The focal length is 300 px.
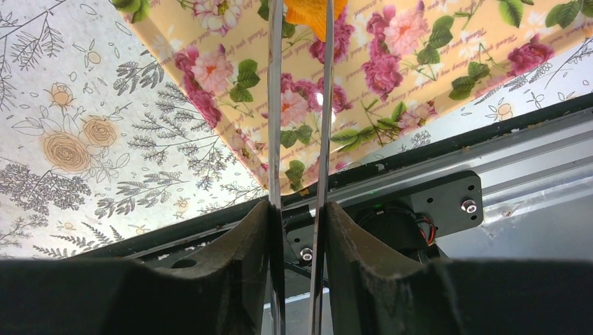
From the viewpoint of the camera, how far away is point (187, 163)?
0.928 feet

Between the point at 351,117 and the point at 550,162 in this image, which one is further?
the point at 550,162

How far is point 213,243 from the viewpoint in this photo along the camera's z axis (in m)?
0.093

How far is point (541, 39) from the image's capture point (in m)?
0.233

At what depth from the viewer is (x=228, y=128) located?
0.841ft

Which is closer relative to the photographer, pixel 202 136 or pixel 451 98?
pixel 451 98

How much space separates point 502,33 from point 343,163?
0.159m

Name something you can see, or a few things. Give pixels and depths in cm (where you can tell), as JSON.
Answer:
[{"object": "rose-print tray", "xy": [419, 70], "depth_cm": 24.1}, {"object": "orange cookie", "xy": [308, 10]}]

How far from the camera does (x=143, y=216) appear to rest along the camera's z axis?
1.024ft

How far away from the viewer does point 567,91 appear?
25.8 centimetres

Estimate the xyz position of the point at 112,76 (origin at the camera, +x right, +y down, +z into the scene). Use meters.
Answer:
(-0.150, -0.076, 0.240)

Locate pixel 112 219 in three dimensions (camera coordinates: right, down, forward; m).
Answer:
(-0.195, 0.051, 0.314)

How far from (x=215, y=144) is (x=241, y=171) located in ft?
0.118

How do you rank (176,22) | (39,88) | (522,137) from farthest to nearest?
(522,137)
(39,88)
(176,22)

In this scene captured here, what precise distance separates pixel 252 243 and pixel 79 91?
0.242m

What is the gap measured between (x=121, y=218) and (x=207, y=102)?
16.7cm

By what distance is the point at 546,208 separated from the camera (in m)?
0.319

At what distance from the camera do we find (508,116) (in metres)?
0.268
